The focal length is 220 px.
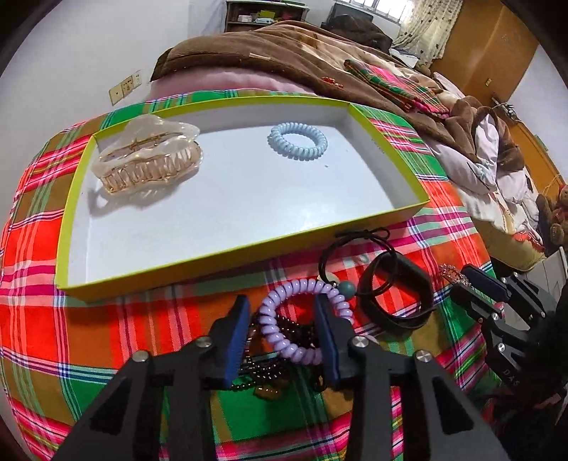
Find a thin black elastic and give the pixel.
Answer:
[355,244]

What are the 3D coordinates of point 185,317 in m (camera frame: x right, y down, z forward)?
(-0.056, 0.043, 0.115)

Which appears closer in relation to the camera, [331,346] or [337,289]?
[331,346]

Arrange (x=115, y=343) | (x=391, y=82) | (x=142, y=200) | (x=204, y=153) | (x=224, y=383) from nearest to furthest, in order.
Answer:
(x=224, y=383)
(x=115, y=343)
(x=142, y=200)
(x=204, y=153)
(x=391, y=82)

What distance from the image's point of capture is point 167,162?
0.426ft

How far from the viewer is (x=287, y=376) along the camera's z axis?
0.108 m

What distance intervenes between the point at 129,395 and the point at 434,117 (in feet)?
2.930

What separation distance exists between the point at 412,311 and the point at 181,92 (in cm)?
47.2

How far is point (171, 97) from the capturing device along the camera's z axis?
0.207m

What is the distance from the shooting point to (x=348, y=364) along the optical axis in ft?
0.224

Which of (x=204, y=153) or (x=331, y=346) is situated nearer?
(x=331, y=346)

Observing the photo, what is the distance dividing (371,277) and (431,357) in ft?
0.247

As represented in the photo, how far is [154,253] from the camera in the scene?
12.4 centimetres

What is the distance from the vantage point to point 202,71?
0.284 metres

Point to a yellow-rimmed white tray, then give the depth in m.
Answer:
[249, 248], 0.108 m

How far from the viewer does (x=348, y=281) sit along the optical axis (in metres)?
0.133

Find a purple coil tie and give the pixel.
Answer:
(301, 319)

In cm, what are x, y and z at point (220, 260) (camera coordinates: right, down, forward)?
(-3.1, 0.8, 10.9)

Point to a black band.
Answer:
(394, 294)

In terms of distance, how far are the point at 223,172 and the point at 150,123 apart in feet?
0.242

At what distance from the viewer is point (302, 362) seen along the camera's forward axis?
9.9 cm

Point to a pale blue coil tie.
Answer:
(296, 140)
